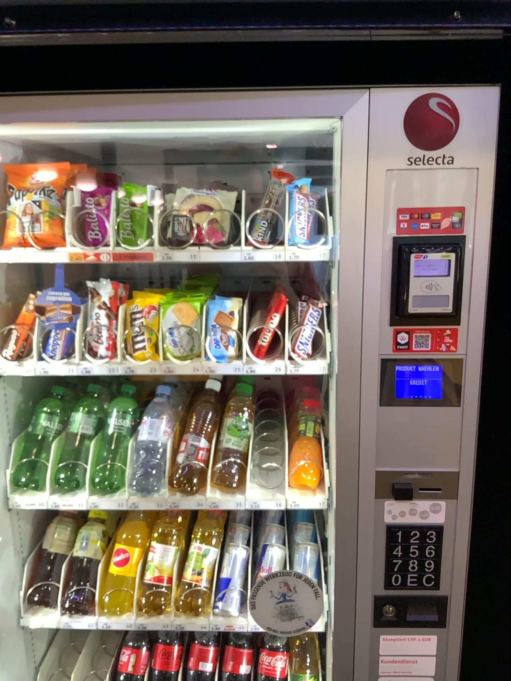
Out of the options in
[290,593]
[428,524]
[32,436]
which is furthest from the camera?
[32,436]

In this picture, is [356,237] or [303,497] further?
[303,497]

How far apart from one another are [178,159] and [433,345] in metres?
0.97

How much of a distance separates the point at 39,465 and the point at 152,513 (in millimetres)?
261

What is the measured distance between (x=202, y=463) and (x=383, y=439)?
401 millimetres

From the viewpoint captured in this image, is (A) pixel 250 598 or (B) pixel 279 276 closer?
(A) pixel 250 598

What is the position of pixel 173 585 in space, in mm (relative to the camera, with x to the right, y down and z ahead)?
(-178, 551, 1250)

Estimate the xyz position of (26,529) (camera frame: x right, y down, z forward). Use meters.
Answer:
(-0.50, 0.43, 1.25)

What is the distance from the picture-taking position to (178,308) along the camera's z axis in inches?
42.8

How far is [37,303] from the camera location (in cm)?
108

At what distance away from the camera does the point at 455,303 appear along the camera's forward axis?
87 cm

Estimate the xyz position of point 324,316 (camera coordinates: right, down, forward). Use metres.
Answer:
(0.13, -0.03, 1.03)

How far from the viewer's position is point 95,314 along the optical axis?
3.57 ft

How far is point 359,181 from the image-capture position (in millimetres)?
826

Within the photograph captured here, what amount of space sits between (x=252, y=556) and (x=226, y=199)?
0.78 meters

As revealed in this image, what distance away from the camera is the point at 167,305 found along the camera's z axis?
3.59ft

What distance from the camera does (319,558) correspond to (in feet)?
3.98

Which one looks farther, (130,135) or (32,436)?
(32,436)

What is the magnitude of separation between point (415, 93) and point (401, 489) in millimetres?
604

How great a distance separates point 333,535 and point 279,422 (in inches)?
20.2

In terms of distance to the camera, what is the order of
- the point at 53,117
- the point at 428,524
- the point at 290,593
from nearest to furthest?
the point at 53,117, the point at 428,524, the point at 290,593

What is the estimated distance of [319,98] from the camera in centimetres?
81

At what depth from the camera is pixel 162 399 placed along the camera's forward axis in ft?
4.32
